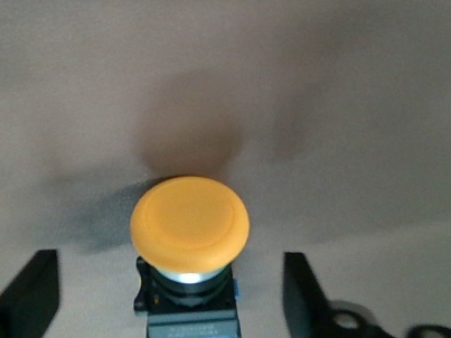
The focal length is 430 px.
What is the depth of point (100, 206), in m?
0.16
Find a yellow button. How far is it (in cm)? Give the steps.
Pixel: (190, 221)
Edge pixels: (131, 224), (249, 224)
Size in pixels = 249 - 131 = 118 px
Real size ≈ 3.7 cm
Depth = focal length * real size / size in pixels = 430 * 3.7 / 118 = 13.5 cm
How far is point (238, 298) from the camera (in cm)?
19.5
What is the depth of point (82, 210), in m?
0.16
